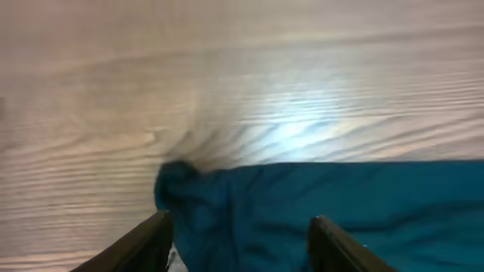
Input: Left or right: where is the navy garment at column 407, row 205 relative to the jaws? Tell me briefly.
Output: From what I can see, right.
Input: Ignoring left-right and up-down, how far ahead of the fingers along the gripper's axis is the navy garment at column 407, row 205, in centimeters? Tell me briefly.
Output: Something like 12 cm.
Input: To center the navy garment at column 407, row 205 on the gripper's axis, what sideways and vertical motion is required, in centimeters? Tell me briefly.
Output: Move 17 cm to the right and 10 cm down.
